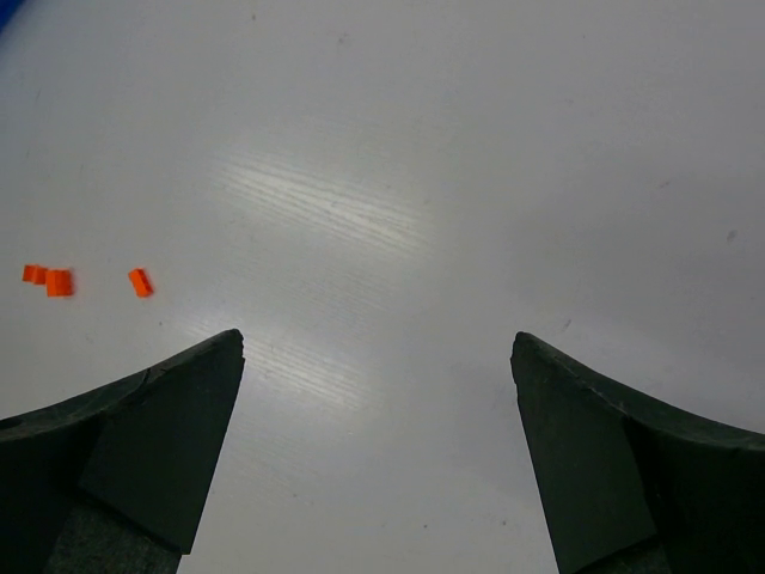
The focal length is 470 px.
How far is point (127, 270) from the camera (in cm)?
41.1
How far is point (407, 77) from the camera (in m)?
0.357
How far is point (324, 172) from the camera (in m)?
0.371
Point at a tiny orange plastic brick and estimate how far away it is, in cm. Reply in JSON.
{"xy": [139, 280], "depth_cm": 40.1}
